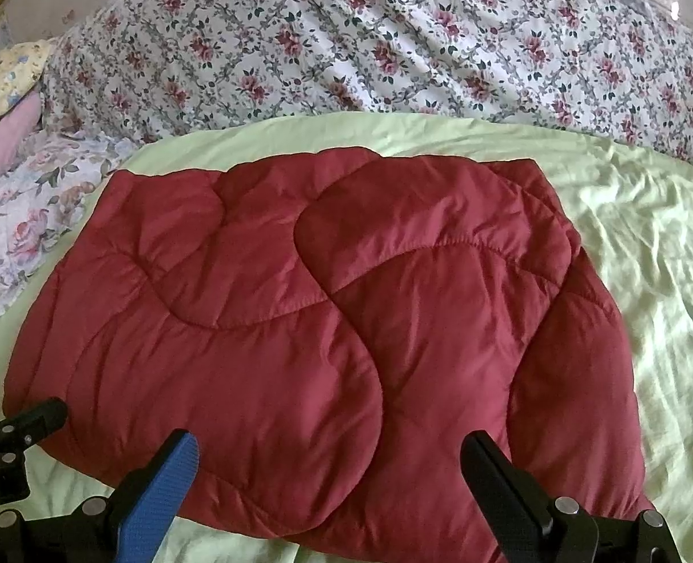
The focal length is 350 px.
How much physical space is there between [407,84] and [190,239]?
1.358 ft

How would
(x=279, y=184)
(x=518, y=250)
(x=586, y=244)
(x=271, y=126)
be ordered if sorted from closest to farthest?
(x=518, y=250) → (x=279, y=184) → (x=586, y=244) → (x=271, y=126)

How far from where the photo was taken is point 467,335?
0.16 m

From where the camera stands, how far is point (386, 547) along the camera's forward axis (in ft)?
0.39

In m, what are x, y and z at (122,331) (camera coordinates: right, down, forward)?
(-0.140, 0.027, 0.188)

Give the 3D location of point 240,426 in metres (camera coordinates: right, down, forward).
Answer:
(-0.048, 0.065, 0.144)

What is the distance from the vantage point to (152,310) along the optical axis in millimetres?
197

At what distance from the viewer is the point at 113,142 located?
578 mm

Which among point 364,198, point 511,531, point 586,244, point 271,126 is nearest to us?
point 511,531

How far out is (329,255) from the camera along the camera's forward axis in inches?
8.10

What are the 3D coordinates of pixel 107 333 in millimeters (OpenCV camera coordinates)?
(-156, 29, 191)

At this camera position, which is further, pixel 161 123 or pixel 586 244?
pixel 161 123

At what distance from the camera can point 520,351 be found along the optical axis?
0.16 m

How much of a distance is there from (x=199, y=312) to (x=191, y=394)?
5.0 centimetres

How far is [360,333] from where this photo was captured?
17.1cm

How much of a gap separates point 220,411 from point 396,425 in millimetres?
81

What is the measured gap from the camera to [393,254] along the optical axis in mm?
200

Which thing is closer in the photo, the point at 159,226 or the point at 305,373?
the point at 305,373

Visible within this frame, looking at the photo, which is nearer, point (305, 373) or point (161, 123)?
point (305, 373)

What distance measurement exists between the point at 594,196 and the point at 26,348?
62.9 centimetres

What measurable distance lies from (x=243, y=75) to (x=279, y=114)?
0.305ft

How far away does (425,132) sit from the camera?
48.1 centimetres

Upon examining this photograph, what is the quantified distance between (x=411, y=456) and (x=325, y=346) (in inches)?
2.61
